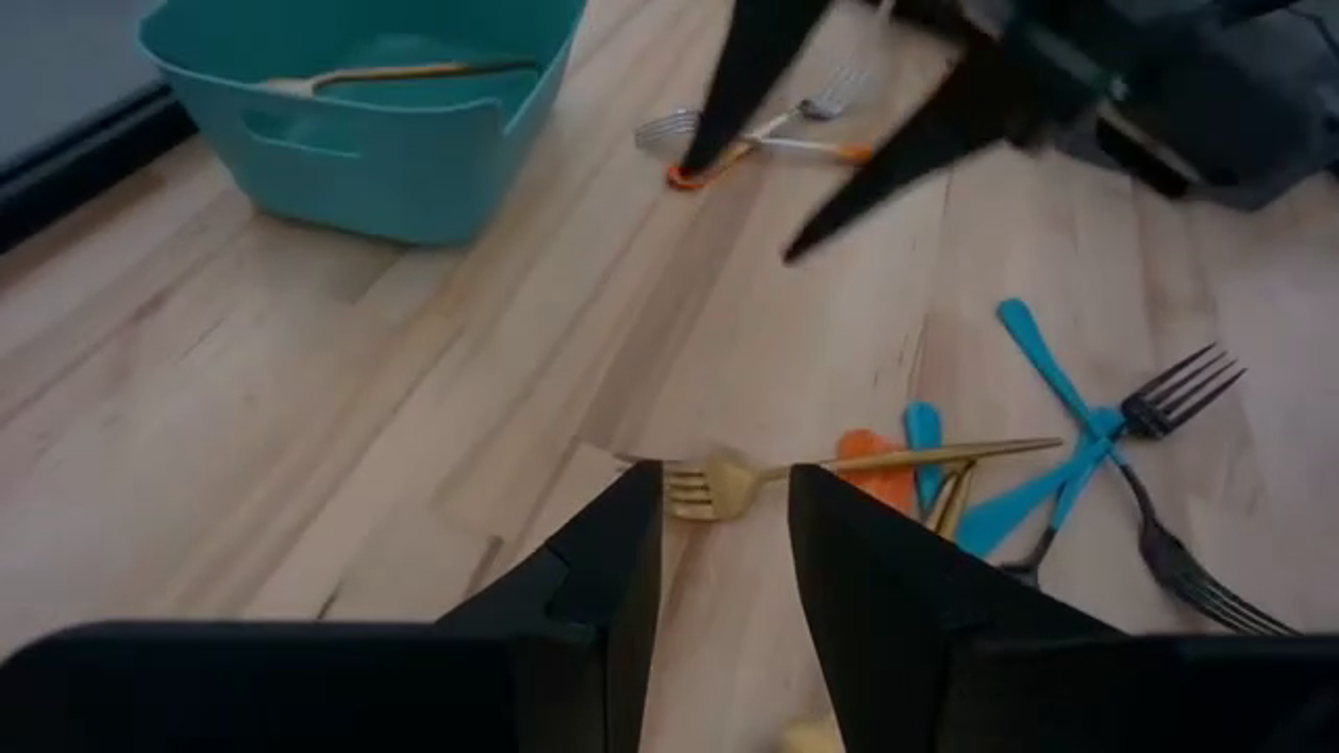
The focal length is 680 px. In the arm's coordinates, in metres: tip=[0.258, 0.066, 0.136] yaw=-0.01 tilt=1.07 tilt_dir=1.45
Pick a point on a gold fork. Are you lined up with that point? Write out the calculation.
Gold fork: at (722, 486)
Going straight down, the gripper lands at: (625, 728)
Offset right in the image ≈ 0.034 m
Offset up in the image ≈ 0.090 m
Image right, in the arm's axes = (cos(yaw), sin(yaw)) = (cos(-0.01), sin(-0.01)) = (1.000, -0.010)
Image up, in the arm's axes = (-sin(yaw), cos(yaw)) = (0.010, 1.000)
Move = offset right × image right + offset up × image up = 0.034 × (1.000, -0.010) + 0.090 × (0.010, 1.000) = (0.035, 0.090) m
Goal = tip + move = (0.258, 0.066) + (0.035, 0.090) = (0.293, 0.156) m
Distance to move = √(0.035² + 0.090²) = 0.097 m
Lined up (within 0.02 m)? 0.097 ≥ 0.02, so no
